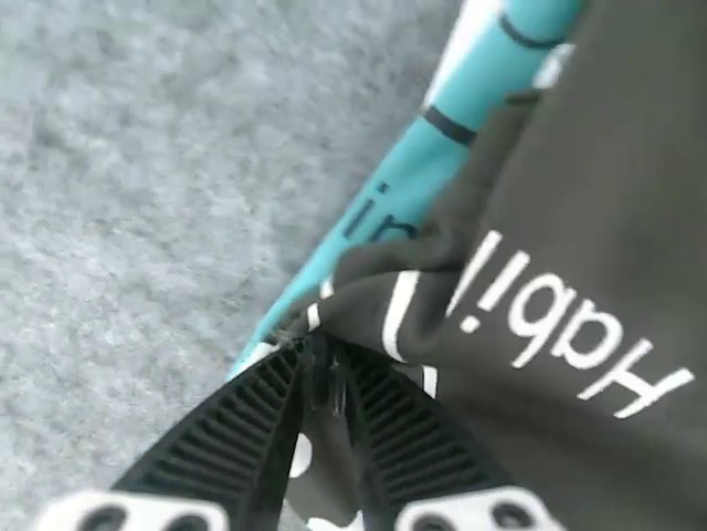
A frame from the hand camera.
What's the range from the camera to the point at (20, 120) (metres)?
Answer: 0.146 m.
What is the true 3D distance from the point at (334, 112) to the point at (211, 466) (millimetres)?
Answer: 100 mm.
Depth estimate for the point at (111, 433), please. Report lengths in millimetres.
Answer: 187 mm.
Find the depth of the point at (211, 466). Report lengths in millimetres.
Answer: 85 mm.
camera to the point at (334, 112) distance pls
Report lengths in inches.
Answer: 5.7 in.
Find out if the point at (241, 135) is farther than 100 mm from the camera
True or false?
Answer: True.
